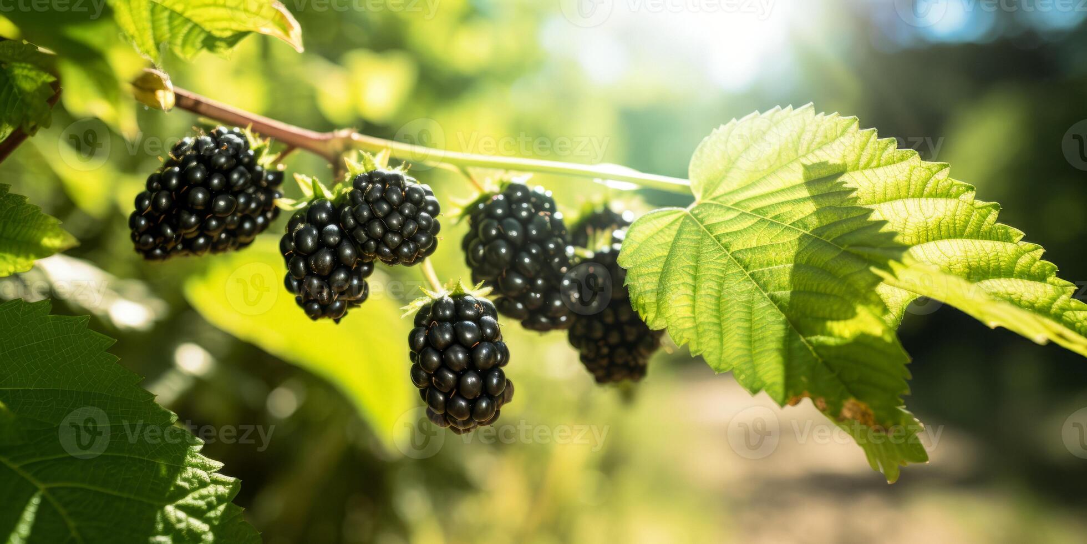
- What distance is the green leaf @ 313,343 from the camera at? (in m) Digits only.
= 0.179
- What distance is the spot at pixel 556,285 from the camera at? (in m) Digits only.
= 0.126
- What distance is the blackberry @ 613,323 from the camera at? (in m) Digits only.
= 0.134
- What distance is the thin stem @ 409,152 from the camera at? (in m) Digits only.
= 0.123
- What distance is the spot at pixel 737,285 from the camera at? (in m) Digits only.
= 0.111
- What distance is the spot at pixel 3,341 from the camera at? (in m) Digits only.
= 0.091
